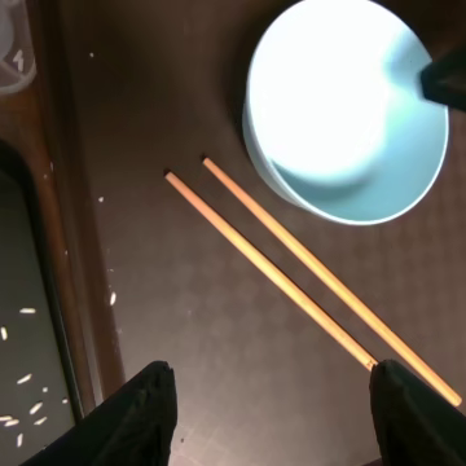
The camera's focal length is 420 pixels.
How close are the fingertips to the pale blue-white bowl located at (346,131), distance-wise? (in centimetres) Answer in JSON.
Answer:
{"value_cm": 19.4}
